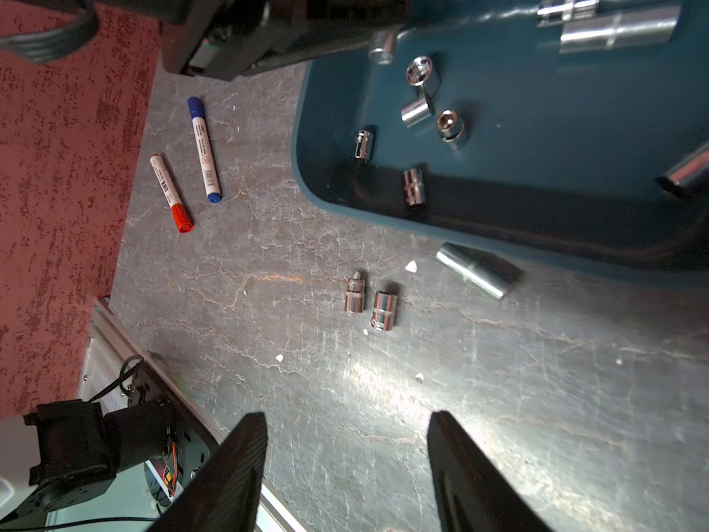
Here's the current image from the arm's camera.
Suppose a haze effect is added that grows stronger toward the bottom of the picture; which of the red marker @ (181, 217) or the blue marker @ (195, 106) looks hazier? Answer: the red marker
Scanning the photo bottom row first and moving up, which gets encountered later, the red marker @ (181, 217) or the blue marker @ (195, 106)? Answer: the blue marker
